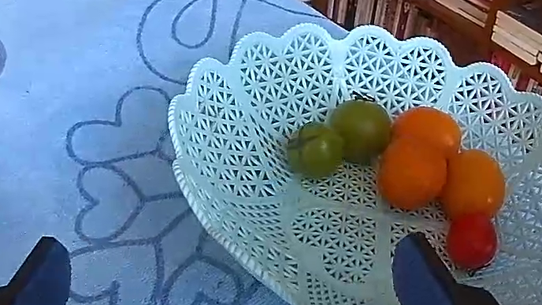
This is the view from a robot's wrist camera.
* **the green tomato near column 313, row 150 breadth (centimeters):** 3.0
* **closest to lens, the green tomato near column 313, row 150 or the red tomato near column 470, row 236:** red tomato
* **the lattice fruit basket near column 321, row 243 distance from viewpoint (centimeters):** 21.9
